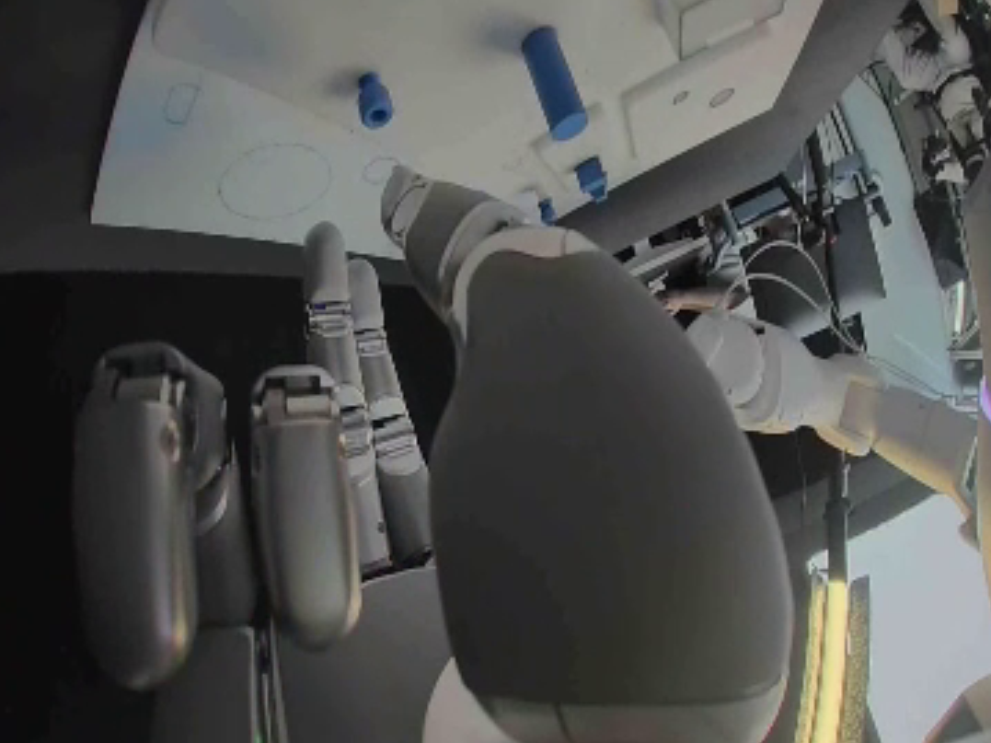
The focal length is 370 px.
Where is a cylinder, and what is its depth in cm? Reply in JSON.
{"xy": [550, 70], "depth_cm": 13.3}
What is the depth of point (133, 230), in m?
0.166
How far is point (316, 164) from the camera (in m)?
0.189
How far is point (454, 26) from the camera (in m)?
0.131
